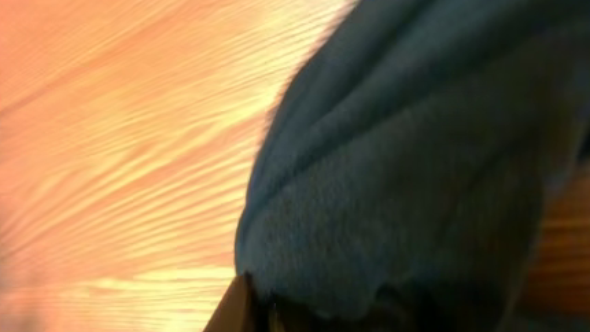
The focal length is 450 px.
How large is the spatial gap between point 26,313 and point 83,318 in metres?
0.112

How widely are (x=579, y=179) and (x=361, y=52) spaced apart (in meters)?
0.142

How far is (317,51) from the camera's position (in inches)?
11.98

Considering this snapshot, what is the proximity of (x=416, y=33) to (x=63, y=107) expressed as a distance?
1.150 feet

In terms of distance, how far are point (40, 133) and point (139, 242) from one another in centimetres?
16.5

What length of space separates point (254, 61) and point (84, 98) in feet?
0.639

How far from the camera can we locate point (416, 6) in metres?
0.258

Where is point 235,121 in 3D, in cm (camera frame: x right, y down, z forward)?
(-4.8, -3.6, 34.9)

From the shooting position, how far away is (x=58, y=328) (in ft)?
1.729

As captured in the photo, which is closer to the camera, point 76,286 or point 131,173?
point 131,173

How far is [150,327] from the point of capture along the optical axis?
453mm

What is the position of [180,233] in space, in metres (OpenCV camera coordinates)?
(-0.105, 0.062, 0.404)

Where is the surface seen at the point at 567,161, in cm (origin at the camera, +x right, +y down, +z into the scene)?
(14.9, -0.3, 25.5)

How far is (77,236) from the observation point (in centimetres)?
47.0

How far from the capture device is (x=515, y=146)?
9.66 inches

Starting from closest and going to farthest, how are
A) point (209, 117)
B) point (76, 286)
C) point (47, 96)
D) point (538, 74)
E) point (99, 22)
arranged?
point (538, 74) < point (209, 117) < point (99, 22) < point (47, 96) < point (76, 286)

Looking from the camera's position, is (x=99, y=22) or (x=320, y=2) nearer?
(x=320, y=2)

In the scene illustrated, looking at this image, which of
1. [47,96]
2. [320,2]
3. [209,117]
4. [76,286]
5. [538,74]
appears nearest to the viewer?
[538,74]

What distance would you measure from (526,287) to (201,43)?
283mm

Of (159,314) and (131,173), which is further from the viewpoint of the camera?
(159,314)

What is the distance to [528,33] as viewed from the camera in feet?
0.776

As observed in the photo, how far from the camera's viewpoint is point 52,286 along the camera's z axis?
0.511 meters

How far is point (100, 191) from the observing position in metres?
0.436
